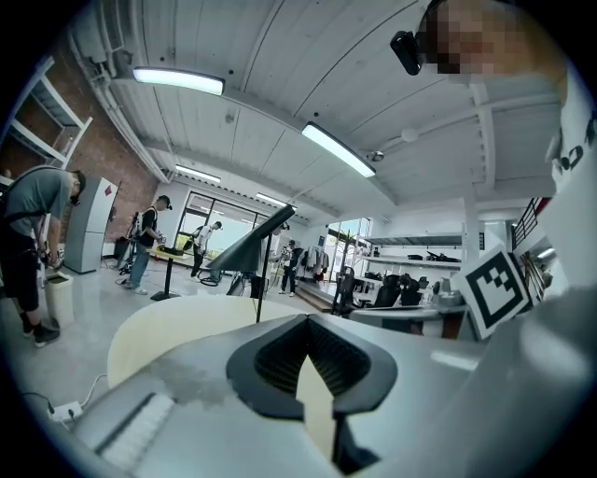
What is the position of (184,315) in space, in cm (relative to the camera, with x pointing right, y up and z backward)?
(-48.2, -30.5, -44.3)

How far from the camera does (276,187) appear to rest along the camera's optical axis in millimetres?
3085

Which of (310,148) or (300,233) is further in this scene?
(300,233)

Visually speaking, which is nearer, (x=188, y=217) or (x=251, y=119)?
(x=251, y=119)

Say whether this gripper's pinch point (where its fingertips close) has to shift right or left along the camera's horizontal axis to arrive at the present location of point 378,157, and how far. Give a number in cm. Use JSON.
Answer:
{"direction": "right", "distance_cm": 84.9}

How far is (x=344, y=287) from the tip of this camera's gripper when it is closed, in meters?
2.051

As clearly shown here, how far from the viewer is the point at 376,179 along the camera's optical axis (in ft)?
6.956

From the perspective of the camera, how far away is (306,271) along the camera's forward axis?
464.2 centimetres

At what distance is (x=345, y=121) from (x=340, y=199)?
1996 millimetres

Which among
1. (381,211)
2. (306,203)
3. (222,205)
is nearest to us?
(381,211)

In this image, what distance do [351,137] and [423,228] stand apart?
16.745 feet

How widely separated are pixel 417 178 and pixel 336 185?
1.475 m

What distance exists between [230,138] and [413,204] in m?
3.402

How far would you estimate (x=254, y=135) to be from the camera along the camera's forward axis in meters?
1.766

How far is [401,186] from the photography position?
208.2 cm

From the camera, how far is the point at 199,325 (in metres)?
0.423

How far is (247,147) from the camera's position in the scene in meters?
2.048

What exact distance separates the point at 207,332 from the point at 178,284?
2673 millimetres

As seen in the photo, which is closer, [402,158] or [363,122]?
[363,122]

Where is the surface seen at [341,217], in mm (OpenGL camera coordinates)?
(1119, 666, -3729)

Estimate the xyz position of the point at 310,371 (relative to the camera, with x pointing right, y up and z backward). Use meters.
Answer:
(0.029, -0.410, -0.350)

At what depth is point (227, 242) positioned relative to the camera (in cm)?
401.5

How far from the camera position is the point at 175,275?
244.1cm

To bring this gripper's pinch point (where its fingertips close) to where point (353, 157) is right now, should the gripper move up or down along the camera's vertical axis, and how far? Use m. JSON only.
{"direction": "up", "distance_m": 1.032}

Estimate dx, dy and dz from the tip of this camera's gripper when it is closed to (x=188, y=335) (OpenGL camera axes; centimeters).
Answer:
(-38.3, -26.2, -23.4)

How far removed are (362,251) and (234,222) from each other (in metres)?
3.673

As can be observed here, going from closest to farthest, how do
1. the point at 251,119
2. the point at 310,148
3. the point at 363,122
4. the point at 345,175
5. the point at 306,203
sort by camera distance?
the point at 363,122, the point at 251,119, the point at 310,148, the point at 345,175, the point at 306,203
